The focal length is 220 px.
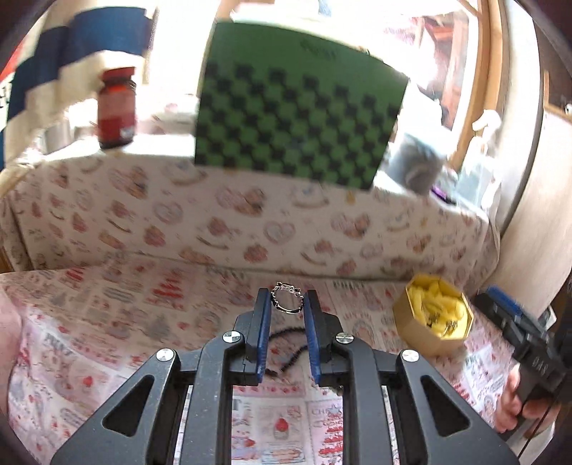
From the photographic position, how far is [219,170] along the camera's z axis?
0.201 m

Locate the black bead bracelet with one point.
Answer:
(286, 343)

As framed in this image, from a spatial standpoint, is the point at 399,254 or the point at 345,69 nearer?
the point at 345,69

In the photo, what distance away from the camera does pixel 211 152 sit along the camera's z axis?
0.169m

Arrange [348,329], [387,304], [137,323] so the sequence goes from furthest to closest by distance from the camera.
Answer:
[387,304] > [348,329] > [137,323]

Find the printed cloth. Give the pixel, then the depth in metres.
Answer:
(107, 322), 0.165 metres

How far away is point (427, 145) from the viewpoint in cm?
22.6

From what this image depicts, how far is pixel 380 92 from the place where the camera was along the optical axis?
144 mm

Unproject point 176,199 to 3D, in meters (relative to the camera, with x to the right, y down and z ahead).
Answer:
(-0.117, -0.043, 0.214)

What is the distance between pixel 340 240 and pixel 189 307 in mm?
198

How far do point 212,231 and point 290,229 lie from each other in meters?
0.092

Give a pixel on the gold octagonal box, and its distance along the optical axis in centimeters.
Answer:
(433, 318), 24.7 centimeters

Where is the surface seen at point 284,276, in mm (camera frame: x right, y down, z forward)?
(0, 51, 292)

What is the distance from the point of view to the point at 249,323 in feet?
0.293

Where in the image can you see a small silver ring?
(285, 299)

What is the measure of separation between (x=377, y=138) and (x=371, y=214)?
10.2cm

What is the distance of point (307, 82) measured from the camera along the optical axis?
138 millimetres

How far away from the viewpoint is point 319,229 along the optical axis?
0.849 feet

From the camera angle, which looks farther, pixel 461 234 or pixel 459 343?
pixel 461 234

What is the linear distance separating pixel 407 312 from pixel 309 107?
0.251 m

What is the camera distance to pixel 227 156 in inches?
6.80
